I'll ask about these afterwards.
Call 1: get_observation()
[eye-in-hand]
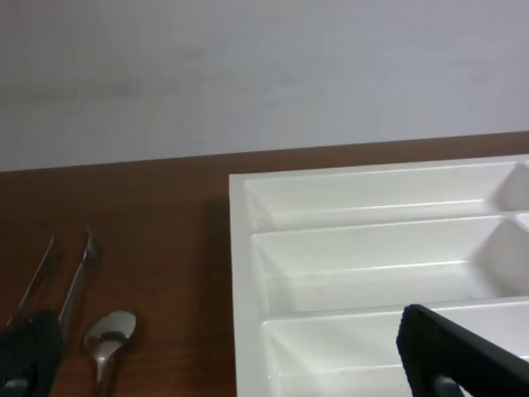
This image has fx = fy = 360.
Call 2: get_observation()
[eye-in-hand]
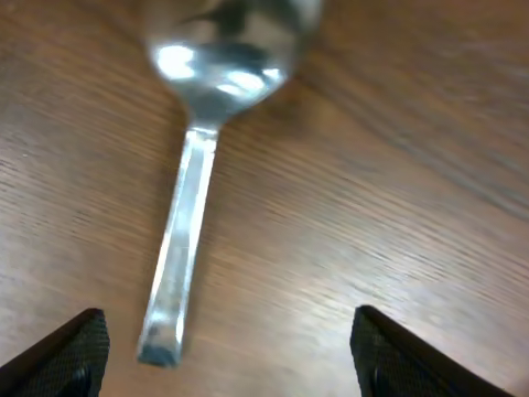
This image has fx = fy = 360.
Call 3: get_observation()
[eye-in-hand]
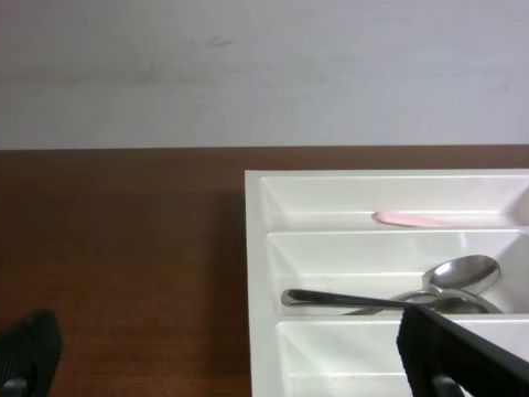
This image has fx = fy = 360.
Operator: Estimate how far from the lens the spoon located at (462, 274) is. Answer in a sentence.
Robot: The spoon located at (462, 274) appears at a camera distance of 35.5 cm.
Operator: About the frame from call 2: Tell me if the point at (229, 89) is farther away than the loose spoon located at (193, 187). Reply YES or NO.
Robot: NO
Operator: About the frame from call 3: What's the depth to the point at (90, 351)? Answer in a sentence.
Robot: The estimated depth of the point at (90, 351) from the camera is 27.3 cm.
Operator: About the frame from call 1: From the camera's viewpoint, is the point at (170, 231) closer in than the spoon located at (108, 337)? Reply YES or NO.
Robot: NO
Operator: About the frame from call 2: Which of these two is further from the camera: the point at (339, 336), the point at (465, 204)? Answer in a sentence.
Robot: From the camera's viewpoint, the farther of the point at (339, 336) and the point at (465, 204) is the point at (339, 336).
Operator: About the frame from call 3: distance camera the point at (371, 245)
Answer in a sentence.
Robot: The camera is separated from the point at (371, 245) by 34.9 cm.
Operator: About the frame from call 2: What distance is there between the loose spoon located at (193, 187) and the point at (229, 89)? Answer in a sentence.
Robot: The straight-line distance between the loose spoon located at (193, 187) and the point at (229, 89) is 3.5 cm.
